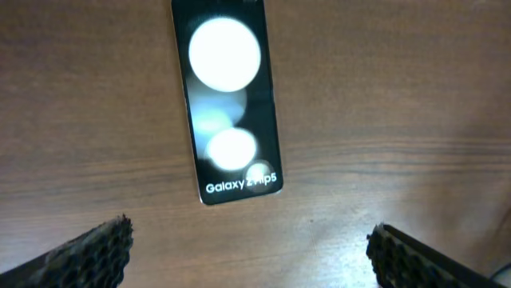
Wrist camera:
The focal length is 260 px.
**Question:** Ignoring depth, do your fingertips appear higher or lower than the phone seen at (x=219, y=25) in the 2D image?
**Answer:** lower

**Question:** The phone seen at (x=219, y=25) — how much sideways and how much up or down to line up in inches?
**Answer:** 1.1 in left, 2.6 in up

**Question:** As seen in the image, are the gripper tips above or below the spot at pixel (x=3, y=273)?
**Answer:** above

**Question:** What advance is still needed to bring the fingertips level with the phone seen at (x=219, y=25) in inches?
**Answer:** about 6.0 in

